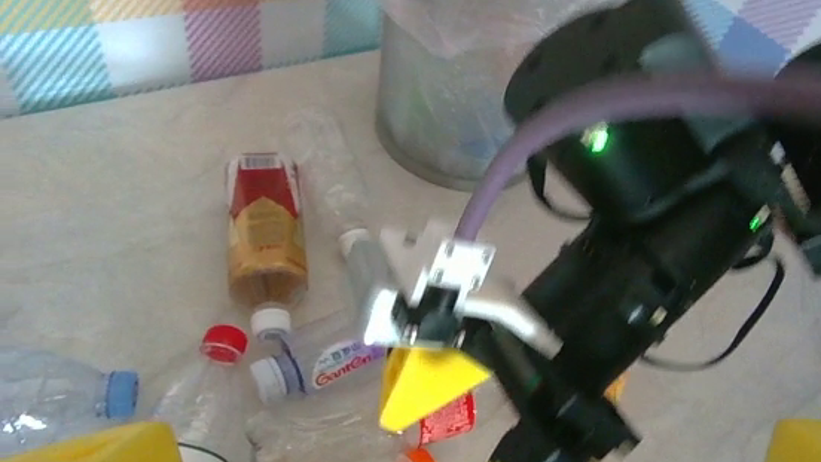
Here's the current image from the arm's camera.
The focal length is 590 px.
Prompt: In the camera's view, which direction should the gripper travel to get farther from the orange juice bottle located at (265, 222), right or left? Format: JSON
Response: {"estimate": "right"}

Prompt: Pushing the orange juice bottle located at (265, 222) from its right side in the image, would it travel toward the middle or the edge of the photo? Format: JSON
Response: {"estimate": "the edge"}

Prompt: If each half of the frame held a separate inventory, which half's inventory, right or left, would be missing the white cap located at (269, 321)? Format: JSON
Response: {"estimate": "right"}

